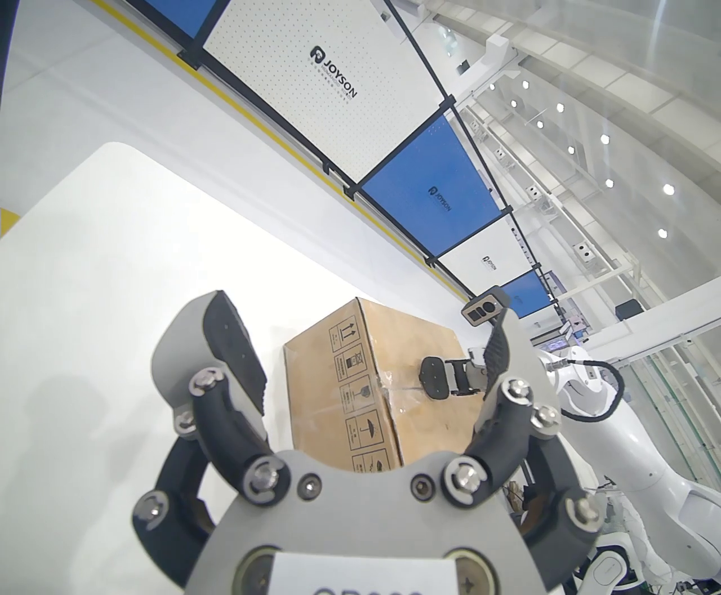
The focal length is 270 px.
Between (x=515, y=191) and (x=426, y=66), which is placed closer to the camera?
(x=426, y=66)

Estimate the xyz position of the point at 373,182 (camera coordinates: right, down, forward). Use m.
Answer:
(0.068, -1.079, 2.515)

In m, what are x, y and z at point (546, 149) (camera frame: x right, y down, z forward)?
(3.967, -3.296, 5.746)

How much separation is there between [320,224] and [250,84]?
3.574ft

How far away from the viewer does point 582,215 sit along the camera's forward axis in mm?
5516

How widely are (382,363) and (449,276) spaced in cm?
363.1

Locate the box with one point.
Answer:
(338, 382)

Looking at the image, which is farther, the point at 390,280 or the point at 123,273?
the point at 390,280

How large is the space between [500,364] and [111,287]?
0.38 meters

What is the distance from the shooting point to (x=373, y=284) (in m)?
2.12

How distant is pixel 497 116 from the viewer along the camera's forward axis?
6.06m

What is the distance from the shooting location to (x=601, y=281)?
16.599ft

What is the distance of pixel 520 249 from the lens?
3368 mm

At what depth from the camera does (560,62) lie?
15.134 ft

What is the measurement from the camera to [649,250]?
4770 millimetres

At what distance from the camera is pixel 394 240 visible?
2918 mm

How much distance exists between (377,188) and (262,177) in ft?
3.98
